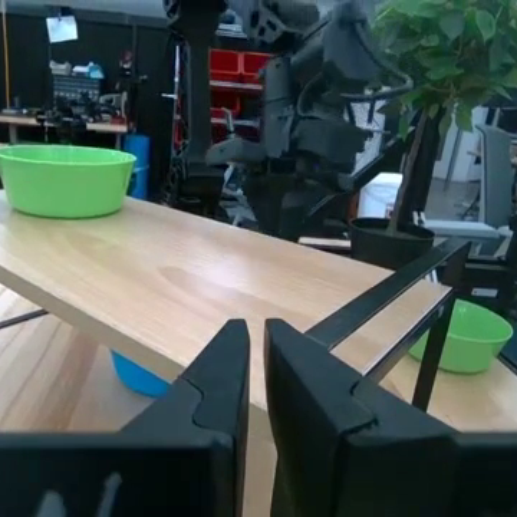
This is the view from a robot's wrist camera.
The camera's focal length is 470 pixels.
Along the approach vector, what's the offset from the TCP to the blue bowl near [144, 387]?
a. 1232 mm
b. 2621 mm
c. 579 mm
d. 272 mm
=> d
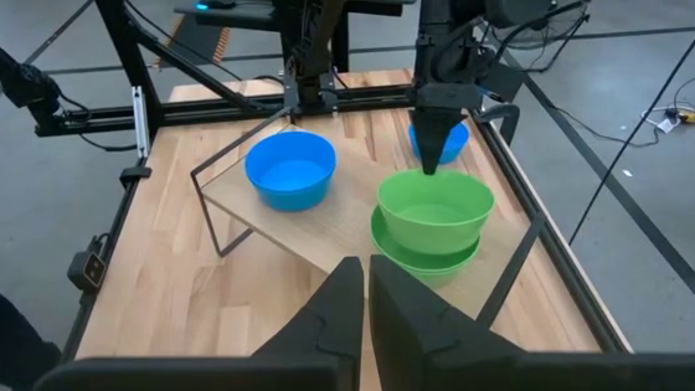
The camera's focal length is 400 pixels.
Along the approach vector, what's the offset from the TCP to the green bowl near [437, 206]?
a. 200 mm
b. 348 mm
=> b
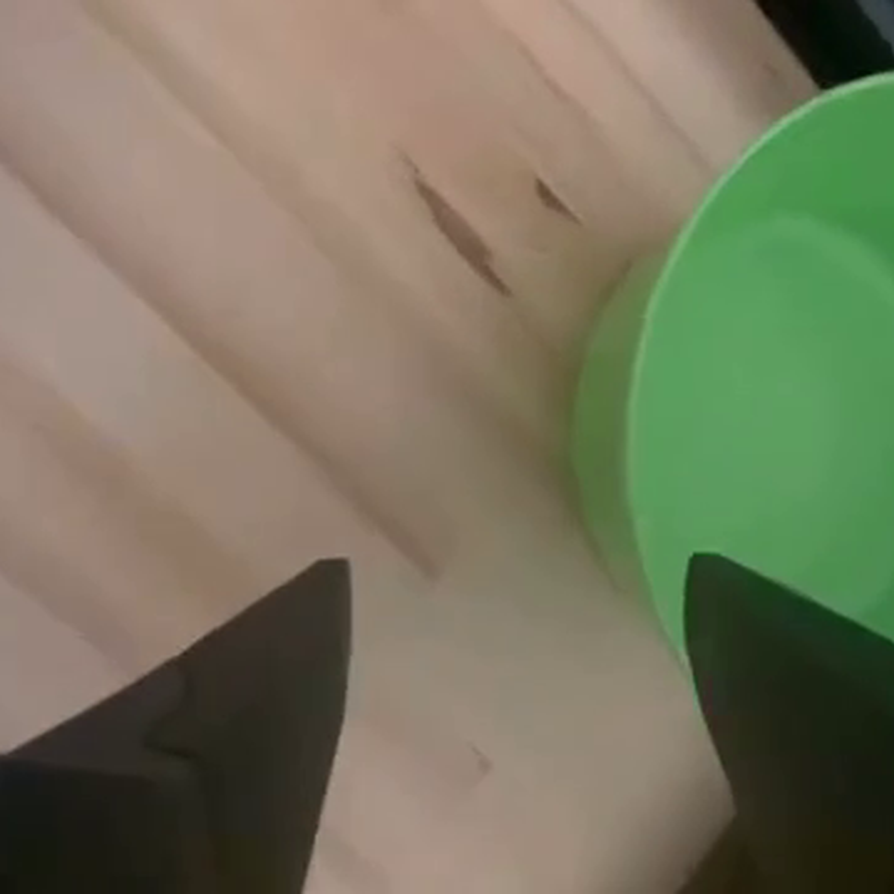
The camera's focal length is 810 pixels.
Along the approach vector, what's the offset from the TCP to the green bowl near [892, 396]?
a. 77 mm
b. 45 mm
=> a
